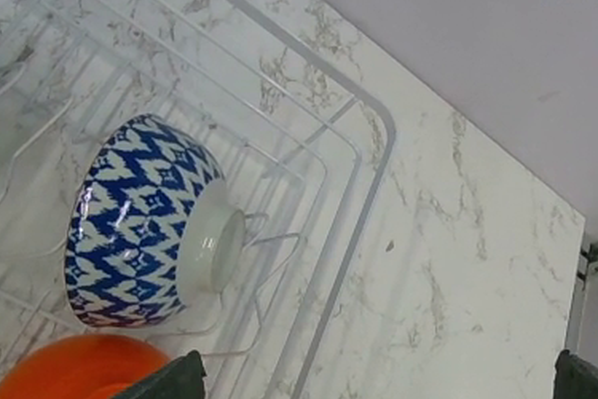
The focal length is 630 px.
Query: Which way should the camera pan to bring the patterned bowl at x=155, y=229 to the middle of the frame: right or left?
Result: left
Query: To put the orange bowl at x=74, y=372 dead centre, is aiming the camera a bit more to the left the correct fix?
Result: yes
